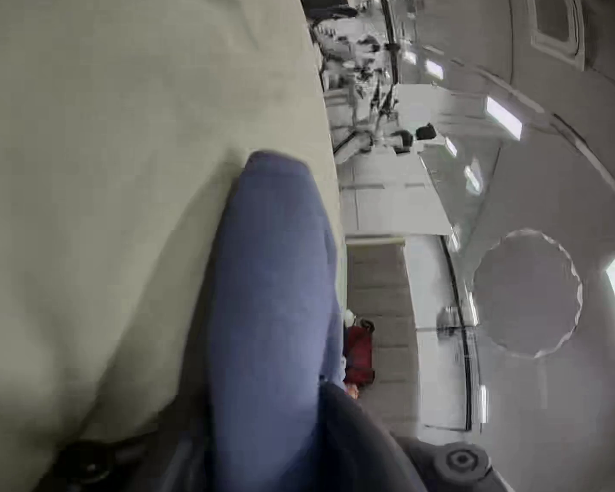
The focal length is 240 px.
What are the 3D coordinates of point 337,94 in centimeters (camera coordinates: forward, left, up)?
(399.5, -63.9, 279.0)

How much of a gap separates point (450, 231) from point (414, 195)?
80.2 centimetres

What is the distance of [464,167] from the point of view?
7234mm

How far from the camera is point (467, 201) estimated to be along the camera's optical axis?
7.583m

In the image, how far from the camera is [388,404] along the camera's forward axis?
2.770 feet

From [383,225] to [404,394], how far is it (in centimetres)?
239.8

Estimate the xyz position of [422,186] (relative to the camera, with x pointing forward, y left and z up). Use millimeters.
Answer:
(3417, -1754, 895)

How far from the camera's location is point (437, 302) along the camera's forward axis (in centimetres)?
641.6

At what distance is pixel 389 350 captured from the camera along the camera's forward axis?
3.295ft

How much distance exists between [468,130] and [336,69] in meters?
3.700

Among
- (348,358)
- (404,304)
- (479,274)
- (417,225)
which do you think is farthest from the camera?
(417,225)

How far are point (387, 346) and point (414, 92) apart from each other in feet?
19.567

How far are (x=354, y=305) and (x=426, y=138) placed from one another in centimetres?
222.4

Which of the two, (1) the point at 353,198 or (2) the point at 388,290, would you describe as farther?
(1) the point at 353,198

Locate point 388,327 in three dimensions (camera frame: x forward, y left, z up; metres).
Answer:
(1.080, -0.390, -0.374)

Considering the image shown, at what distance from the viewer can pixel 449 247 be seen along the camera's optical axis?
24.573 feet

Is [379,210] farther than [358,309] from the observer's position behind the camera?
Yes

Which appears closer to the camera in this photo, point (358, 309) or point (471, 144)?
point (358, 309)

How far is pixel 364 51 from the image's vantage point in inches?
107.08

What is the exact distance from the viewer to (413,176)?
11.808 feet

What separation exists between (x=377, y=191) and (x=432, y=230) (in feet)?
3.384

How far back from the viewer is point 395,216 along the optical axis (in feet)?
10.191

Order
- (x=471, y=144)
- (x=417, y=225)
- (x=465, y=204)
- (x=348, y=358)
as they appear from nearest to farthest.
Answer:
(x=348, y=358), (x=417, y=225), (x=471, y=144), (x=465, y=204)
